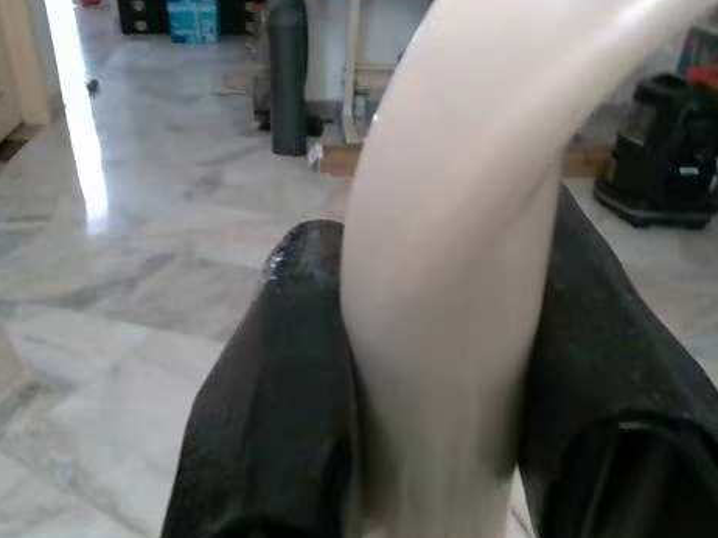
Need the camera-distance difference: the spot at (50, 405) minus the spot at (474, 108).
42.8 inches.

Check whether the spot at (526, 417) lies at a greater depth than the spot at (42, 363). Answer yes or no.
No.

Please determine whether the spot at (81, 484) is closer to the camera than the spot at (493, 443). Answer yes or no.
No.

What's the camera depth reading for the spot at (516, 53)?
3.1 inches.

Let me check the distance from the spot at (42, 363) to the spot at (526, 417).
54.1 inches.

